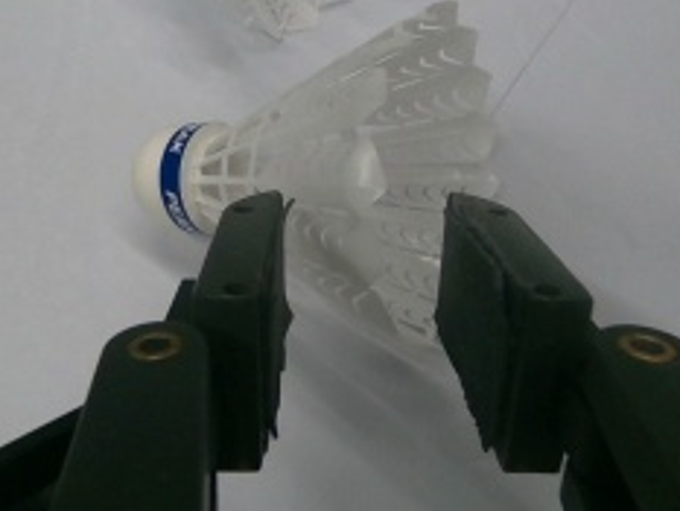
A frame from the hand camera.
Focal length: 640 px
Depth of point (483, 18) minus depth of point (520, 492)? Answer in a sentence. Along the optical axis, point (483, 18) is offset behind point (520, 492) by 1.9in.
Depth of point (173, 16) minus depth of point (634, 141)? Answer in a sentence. Along the optical axis, point (173, 16) is offset behind point (634, 141) by 1.6in.
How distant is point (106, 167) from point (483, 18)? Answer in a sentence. The vector from point (483, 18) to point (106, 167) has a length of 4.3in.
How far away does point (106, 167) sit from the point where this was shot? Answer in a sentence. Point (106, 167) appears at a camera distance of 6.7in.
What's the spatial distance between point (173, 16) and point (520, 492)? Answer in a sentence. As the crow flies, point (173, 16) to point (520, 492) is 6.3in.
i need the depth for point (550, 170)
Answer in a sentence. Seen from the camera, point (550, 170) lies at a depth of 5.9in.
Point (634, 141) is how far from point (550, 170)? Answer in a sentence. The distance of point (550, 170) from point (634, 141) is about 0.8in.
